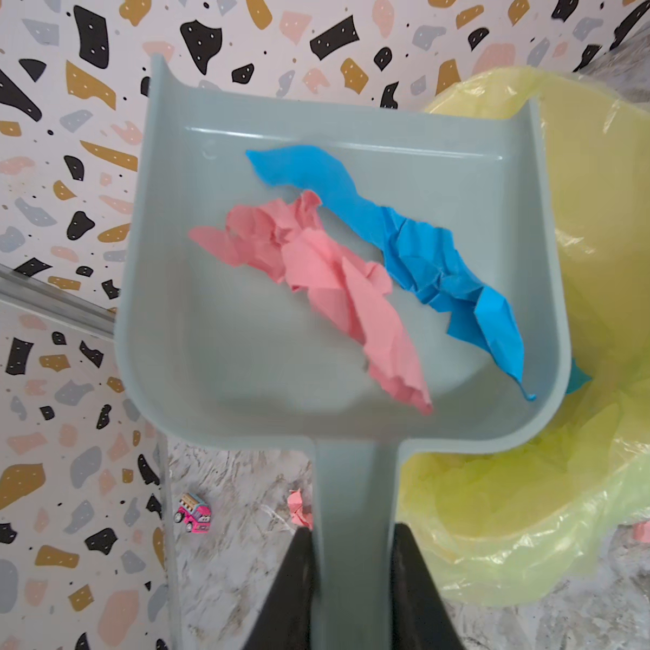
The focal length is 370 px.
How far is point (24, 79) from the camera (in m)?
0.349
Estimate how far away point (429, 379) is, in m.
0.124
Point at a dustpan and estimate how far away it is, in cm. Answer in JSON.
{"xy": [432, 172], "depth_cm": 13.7}
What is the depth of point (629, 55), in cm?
47.2
